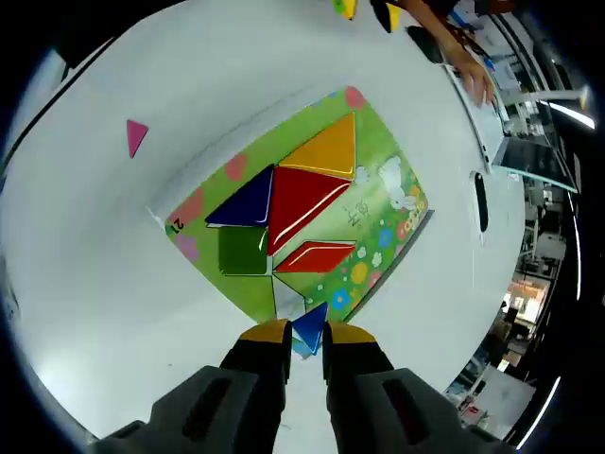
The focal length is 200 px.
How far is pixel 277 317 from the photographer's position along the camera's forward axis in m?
0.146

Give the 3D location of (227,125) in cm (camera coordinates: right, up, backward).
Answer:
(-6.6, 8.7, -14.1)

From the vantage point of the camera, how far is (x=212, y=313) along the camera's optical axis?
15.0cm

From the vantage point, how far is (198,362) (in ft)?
0.481

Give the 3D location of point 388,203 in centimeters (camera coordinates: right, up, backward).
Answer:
(7.7, 2.4, -17.7)

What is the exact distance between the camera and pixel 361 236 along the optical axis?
16.7 centimetres

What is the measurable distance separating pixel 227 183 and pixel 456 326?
520mm

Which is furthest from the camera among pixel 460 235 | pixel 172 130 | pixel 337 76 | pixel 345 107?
pixel 460 235

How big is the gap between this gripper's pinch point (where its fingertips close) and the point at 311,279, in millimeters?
31

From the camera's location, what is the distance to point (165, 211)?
0.131 metres

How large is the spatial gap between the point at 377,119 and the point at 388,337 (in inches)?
10.57

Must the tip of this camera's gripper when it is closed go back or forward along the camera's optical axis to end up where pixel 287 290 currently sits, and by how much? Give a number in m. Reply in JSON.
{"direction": "forward", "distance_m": 0.019}

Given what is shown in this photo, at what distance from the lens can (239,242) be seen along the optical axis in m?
0.131

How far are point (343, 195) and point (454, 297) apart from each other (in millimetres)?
333

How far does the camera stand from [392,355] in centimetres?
24.3

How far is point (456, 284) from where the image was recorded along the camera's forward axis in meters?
0.289

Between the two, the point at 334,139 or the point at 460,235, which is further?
the point at 460,235

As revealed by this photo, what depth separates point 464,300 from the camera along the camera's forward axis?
32.1 cm

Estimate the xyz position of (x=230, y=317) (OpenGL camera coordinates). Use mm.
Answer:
(-68, -78, -156)

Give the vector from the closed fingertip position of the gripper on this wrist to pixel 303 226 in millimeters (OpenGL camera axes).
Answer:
(-13, 57, -19)

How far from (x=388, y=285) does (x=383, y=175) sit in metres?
0.127

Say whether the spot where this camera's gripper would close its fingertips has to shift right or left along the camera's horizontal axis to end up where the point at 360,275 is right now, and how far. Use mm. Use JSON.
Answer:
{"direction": "right", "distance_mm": 37}

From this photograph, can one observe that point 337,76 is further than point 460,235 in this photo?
No

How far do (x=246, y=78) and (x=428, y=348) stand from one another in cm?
50.1

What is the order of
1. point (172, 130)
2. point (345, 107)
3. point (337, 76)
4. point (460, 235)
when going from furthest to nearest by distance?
point (460, 235) > point (337, 76) > point (345, 107) > point (172, 130)

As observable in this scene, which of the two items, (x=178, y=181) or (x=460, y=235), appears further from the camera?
(x=460, y=235)

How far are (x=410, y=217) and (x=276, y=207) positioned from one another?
0.464 feet
